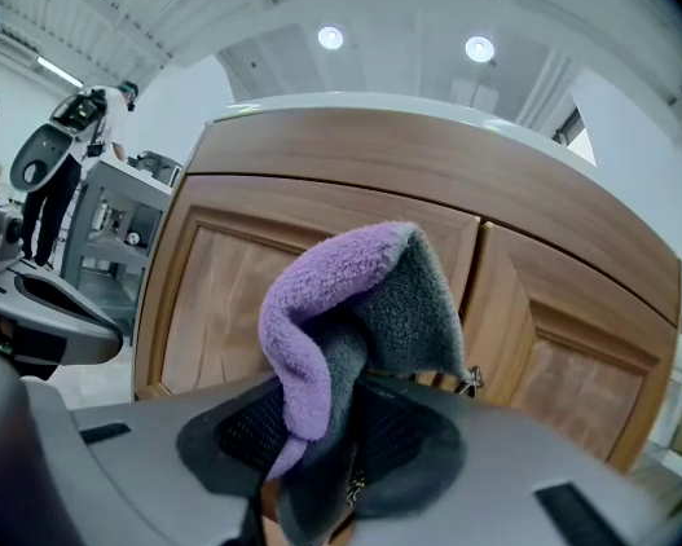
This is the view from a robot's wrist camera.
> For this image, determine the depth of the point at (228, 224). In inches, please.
5.7 inches
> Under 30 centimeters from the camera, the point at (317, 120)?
Yes
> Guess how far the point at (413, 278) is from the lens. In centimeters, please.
7.1 centimeters
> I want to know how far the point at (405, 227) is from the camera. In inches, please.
2.5 inches
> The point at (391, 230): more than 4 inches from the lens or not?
No
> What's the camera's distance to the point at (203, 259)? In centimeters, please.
15.1 centimeters
